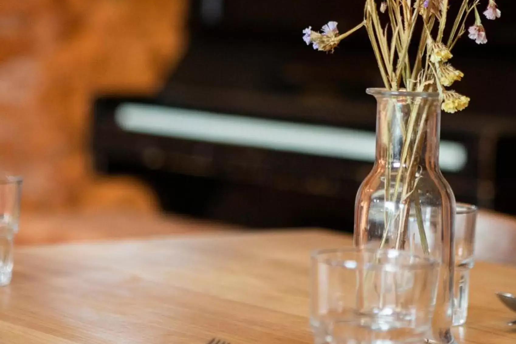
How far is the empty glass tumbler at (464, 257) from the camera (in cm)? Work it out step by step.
Endpoints: (466, 204), (459, 326)
Physical span ≈ 8.1 cm
Span in pixels = √((466 − 459)² + (326 − 204)²) = 122 px
Focal length ≈ 2350 px
Depth = focal length × physical span / span in pixels = 2350 × 8.1 / 122 = 156.0 cm
